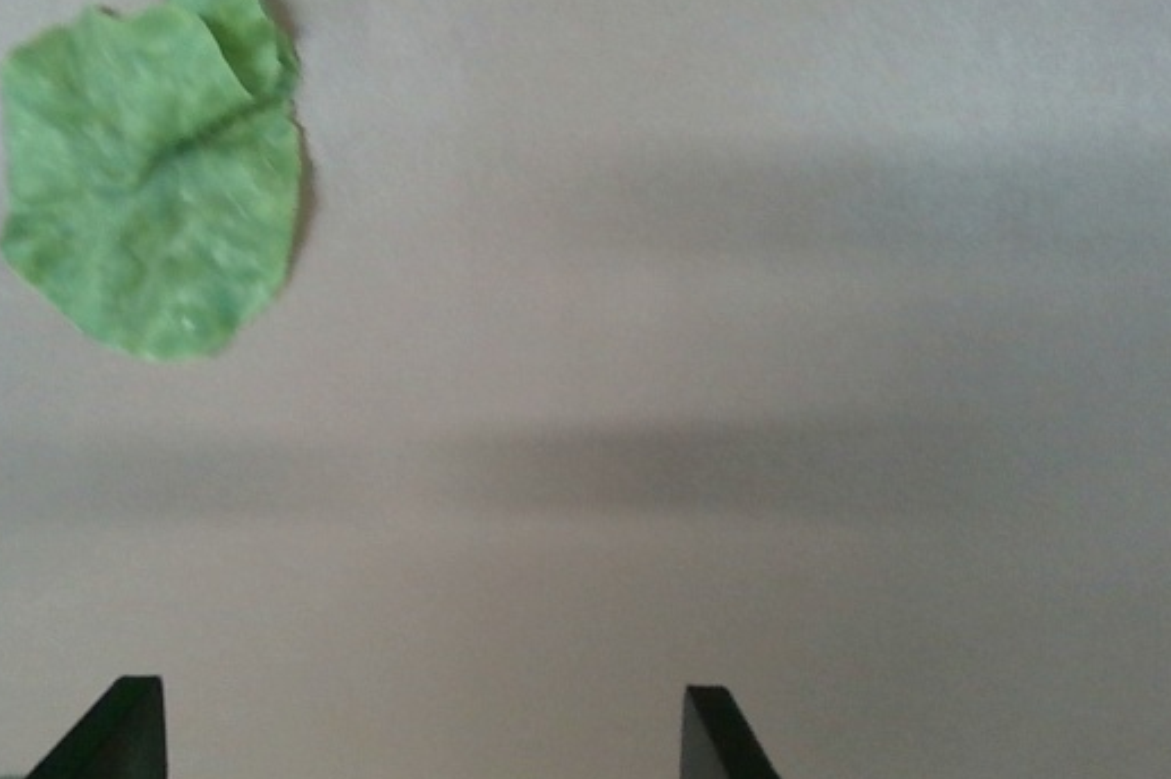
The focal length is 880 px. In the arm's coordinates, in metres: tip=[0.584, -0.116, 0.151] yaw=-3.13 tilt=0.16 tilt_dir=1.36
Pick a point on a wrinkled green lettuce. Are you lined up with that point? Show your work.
Wrinkled green lettuce: pixel (152, 146)
Spot straight below the gripper: (466, 462)
Offset right in the picture ≈ -0.096 m
Offset up in the picture ≈ 0.112 m
Picture right, in the arm's axes = (cos(yaw), sin(yaw)) = (cos(-3.13), sin(-3.13)) = (-1.000, -0.012)
Picture up, in the arm's axes = (-sin(yaw), cos(yaw)) = (0.012, -1.000)
Move = offset right * picture right + offset up * picture up = -0.096 * (-1.000, -0.012) + 0.112 * (0.012, -1.000) = (0.097, -0.111) m
Goal = tip + move = (0.584, -0.116) + (0.097, -0.111) = (0.681, -0.227) m
Distance to move = sqrt(0.097^2 + (-0.111)^2) = 0.147 m
Lined up (within 0.02 m)? 0.147 >= 0.02, so no
